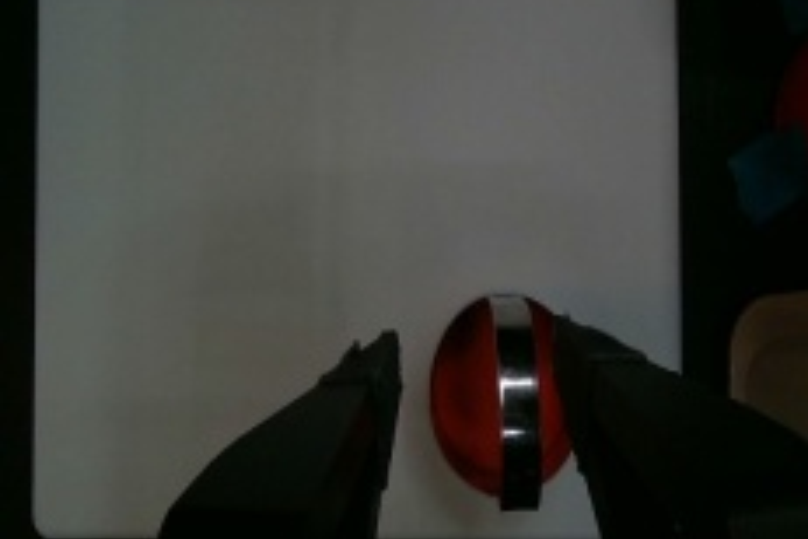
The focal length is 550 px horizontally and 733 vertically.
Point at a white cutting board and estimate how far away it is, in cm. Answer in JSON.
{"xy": [299, 103], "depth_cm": 22.9}
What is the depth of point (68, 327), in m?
0.227
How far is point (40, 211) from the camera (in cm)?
22.8
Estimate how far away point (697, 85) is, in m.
0.231
